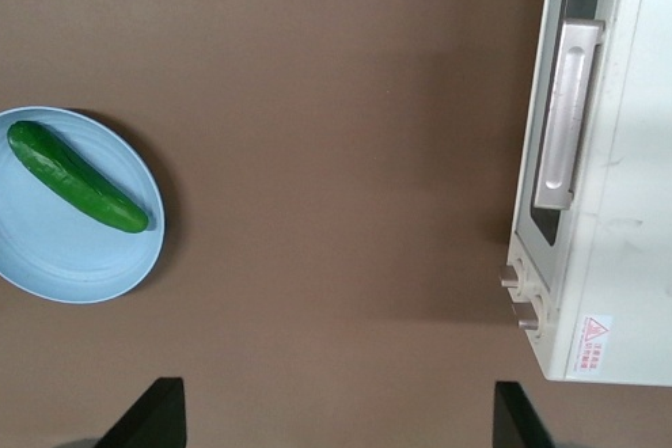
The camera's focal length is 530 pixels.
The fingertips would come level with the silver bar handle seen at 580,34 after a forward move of 21 cm.
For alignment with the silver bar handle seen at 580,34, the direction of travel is right.
